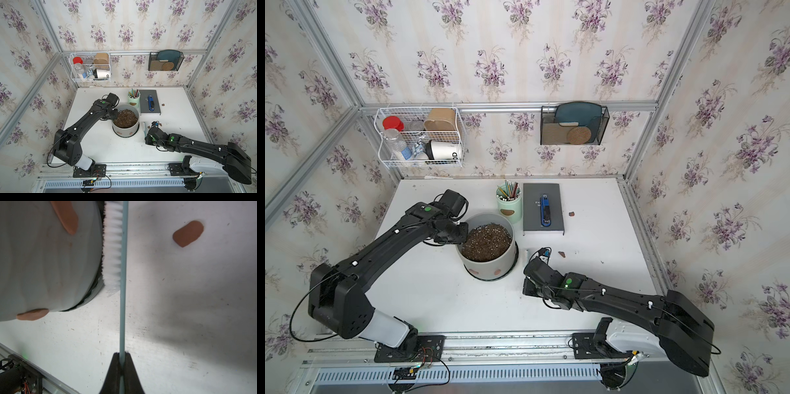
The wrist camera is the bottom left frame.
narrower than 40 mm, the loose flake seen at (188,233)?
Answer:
yes
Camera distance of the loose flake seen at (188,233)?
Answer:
11.8 cm
